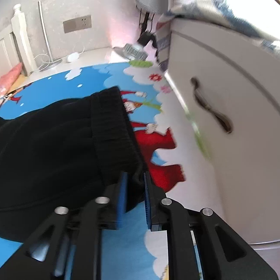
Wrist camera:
Depth ordering question: the black pants at (49, 146) in front of the cartoon-print play mat at (97, 73) relative to the camera? Write 1 for yes and 0 for no.
Answer: 1
Estimate depth: the point at (38, 163). Tell me briefly.
Answer: I'd say 13.7 centimeters.
Give me the depth of the point at (83, 165). Tell me briefly.
Answer: It's 13.9 centimeters away.
how far away is the black pants at (49, 146) from the cartoon-print play mat at (97, 73)
Tell me briefly.
Answer: Best guess: 29.3 centimeters.
